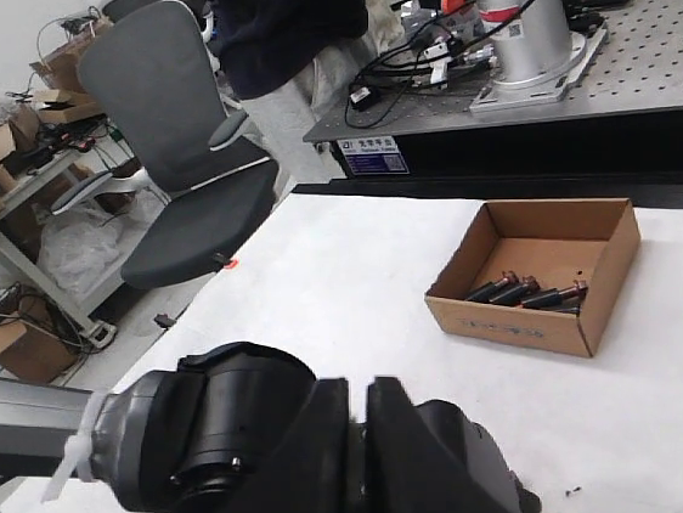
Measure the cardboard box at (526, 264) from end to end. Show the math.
Physical size: about 15.6 cm
Endpoints: (455, 253), (624, 281)
Size in pixels = sqrt((624 - 455)^2 + (281 - 253)^2) = 171 px
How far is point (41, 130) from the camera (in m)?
2.295
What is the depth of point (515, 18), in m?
0.717
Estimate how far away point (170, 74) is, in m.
1.736
